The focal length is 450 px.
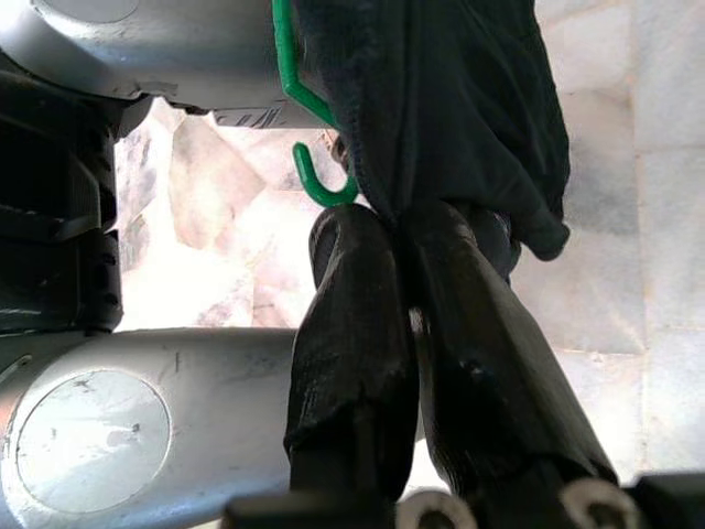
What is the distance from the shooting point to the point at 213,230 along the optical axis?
1.083 m

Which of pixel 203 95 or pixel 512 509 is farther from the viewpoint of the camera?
pixel 203 95

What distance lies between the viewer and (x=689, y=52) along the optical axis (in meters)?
0.717

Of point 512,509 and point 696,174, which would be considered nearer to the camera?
point 512,509

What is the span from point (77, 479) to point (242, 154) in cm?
102.2

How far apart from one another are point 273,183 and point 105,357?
0.887 meters

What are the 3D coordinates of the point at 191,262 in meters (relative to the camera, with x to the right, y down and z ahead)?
(-0.401, 0.012, 1.089)

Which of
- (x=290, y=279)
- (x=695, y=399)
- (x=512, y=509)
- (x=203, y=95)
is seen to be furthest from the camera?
(x=290, y=279)

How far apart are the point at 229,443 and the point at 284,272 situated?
31.02 inches

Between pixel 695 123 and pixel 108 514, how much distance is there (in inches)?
34.19

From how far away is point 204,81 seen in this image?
252 millimetres

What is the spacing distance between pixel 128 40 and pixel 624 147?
753mm

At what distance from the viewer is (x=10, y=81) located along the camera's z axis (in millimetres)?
212

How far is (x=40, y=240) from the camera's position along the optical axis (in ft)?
0.660

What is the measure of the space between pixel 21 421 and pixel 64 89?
0.551 ft

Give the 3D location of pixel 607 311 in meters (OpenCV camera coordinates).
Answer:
(0.389, 0.082, 0.673)

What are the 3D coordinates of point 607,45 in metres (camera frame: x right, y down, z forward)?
(0.449, -0.375, 0.776)

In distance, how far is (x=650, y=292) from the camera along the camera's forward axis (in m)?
0.654

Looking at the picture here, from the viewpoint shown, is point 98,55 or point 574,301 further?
point 574,301

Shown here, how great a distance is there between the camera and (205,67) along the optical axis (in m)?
0.244

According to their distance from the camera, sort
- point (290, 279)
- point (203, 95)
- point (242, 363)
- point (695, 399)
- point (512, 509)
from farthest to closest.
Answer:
1. point (290, 279)
2. point (695, 399)
3. point (203, 95)
4. point (242, 363)
5. point (512, 509)

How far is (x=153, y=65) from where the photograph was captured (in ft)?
0.767

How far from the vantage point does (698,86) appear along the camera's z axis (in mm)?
697
